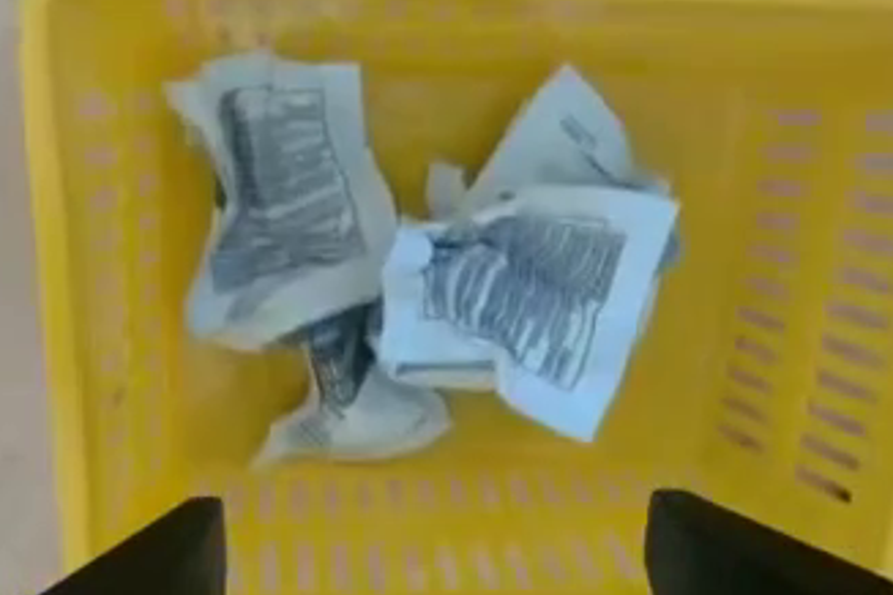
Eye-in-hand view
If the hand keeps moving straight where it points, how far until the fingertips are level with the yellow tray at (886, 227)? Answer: 61 millimeters
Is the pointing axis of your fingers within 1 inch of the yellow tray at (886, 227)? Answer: nope
